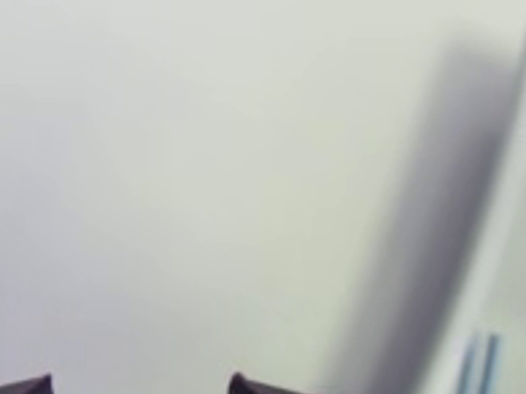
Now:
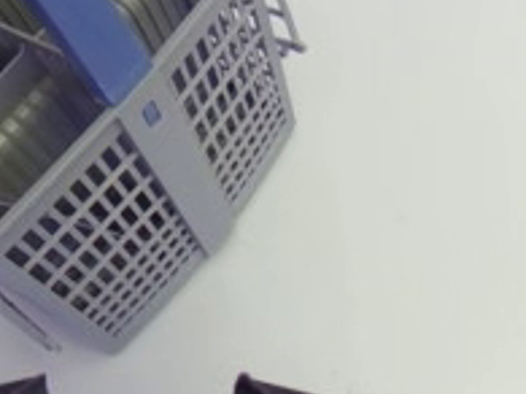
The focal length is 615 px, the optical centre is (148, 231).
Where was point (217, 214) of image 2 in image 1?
out of view
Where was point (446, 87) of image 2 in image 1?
out of view
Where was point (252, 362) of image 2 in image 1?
out of view
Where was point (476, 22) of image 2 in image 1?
out of view
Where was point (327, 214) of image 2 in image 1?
out of view
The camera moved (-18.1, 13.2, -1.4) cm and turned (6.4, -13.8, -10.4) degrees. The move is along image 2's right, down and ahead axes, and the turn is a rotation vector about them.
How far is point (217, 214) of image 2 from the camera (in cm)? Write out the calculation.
Same point in image 1: out of view, so can't triangulate
Estimated depth ≈ 24.7 cm
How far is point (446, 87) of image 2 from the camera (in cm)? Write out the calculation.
Same point in image 1: out of view, so can't triangulate
Estimated depth ≈ 27.4 cm
